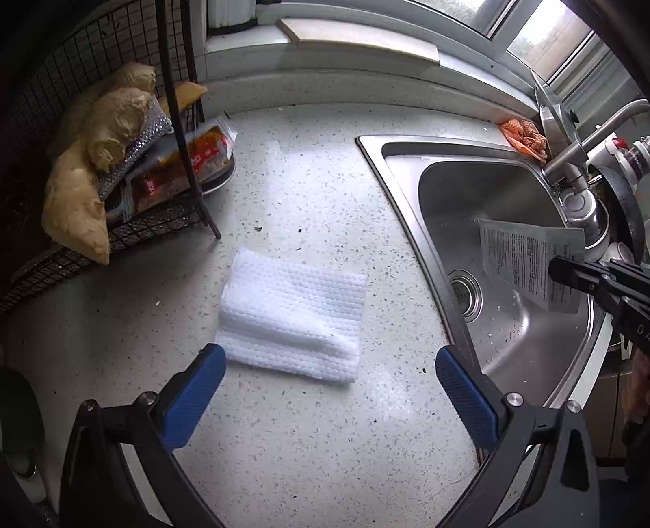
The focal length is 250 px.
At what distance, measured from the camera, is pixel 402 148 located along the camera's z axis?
0.756 feet

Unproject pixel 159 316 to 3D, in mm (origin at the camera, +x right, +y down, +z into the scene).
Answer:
(-114, 30, 136)

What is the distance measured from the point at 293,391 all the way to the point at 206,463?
0.276ft

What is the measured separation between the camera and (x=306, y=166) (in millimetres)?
195

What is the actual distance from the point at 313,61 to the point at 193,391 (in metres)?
0.27

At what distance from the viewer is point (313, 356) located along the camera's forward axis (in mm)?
142

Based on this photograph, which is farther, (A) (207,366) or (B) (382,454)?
(B) (382,454)

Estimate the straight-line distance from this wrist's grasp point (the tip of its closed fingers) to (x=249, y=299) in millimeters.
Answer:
50

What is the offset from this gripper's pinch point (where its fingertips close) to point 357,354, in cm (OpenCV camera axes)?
(1.8, 1.7, 1.9)

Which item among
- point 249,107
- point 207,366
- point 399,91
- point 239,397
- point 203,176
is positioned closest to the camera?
point 207,366

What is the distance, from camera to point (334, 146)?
20.9 cm

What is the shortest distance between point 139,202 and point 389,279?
0.564ft

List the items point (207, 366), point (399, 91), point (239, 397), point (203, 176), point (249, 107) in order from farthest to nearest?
point (399, 91) > point (249, 107) > point (239, 397) > point (203, 176) > point (207, 366)

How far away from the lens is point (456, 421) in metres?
0.16

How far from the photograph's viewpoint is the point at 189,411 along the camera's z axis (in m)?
0.07

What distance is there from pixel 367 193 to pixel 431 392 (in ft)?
0.55

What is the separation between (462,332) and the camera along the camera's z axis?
0.581 feet

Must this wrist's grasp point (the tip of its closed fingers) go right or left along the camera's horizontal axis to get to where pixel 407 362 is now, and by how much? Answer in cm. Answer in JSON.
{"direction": "right", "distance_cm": 5.6}

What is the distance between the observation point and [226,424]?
4.98 inches

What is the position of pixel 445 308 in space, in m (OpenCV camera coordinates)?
(0.092, 0.029, 0.180)

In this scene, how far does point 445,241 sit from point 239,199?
0.39 metres

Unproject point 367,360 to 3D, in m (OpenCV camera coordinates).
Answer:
(0.026, 0.059, 0.158)

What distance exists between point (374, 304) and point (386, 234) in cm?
5.8

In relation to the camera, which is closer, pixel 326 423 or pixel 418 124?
pixel 326 423

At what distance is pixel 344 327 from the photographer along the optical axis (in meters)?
0.15

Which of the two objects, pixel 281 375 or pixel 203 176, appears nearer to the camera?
pixel 203 176

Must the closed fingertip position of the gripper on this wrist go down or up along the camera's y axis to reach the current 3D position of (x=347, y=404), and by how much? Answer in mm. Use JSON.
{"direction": "down", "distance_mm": 52}
